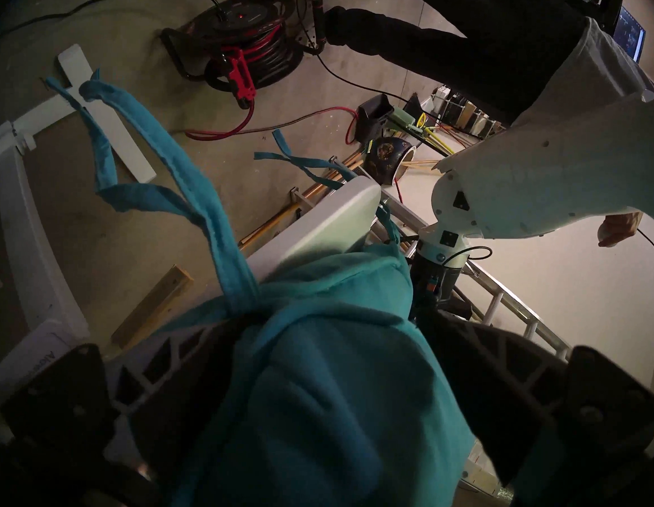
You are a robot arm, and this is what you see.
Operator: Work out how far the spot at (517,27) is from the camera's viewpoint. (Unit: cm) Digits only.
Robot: 50.8
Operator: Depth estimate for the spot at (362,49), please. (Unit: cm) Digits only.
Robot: 93.5
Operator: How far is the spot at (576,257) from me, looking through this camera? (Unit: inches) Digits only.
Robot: 77.4
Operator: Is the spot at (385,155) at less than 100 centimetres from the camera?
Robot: Nope
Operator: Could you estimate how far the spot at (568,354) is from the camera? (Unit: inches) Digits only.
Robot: 58.4
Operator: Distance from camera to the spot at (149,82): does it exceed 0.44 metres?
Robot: Yep
